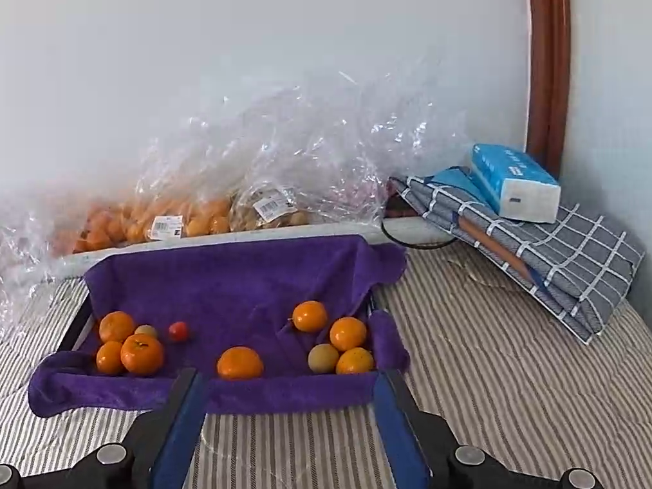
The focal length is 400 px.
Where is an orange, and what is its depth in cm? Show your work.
Position in the image: (241, 363)
Opposite edges: (217, 364), (261, 361)
Size in pixels = √((261 - 217)² + (364 - 361)²) = 44 px
True size ≈ 3.9 cm
Depth = focal length × true size / size in pixels = 400 × 3.9 / 44 = 35.5 cm
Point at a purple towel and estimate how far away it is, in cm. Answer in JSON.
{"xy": [237, 293], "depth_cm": 44.7}
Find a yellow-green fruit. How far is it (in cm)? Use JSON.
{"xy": [323, 357], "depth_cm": 33.7}
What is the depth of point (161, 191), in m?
0.582
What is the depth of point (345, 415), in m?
0.318
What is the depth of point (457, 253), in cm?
47.2
